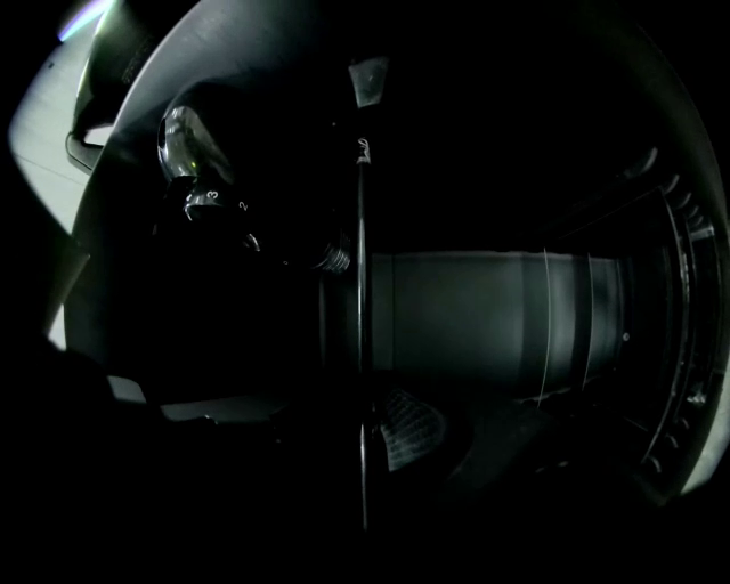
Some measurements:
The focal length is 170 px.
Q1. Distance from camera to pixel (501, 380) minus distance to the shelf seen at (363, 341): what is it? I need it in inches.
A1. Around 5.3in

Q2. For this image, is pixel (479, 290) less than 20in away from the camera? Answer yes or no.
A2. Yes

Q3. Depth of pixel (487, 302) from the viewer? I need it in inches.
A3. Around 9.9in

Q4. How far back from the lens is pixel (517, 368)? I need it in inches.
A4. Around 9.2in

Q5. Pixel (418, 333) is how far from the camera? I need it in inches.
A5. Around 11.0in

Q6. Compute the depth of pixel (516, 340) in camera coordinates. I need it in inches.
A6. Around 9.3in

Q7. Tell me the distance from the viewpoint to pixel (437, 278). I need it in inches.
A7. Around 10.7in

